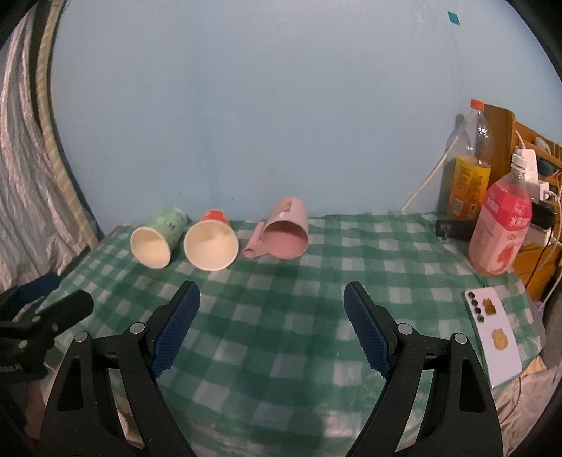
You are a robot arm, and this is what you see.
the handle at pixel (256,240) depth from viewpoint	38.0 centimeters
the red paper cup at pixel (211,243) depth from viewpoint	37.7 centimeters
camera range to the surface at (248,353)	21.9 centimeters
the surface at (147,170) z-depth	46.0 centimeters
